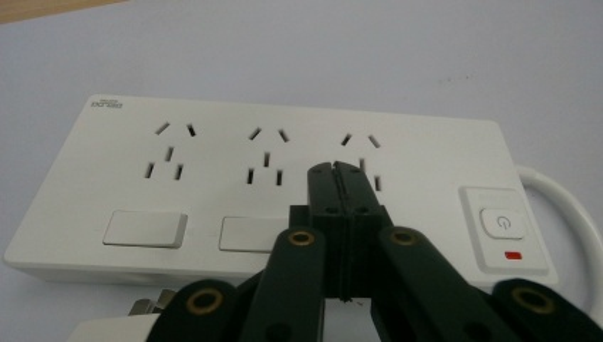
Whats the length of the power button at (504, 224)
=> approx. 2 centimeters
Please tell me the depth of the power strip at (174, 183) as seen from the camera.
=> approx. 13 centimeters
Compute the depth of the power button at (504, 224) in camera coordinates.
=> approx. 13 centimeters
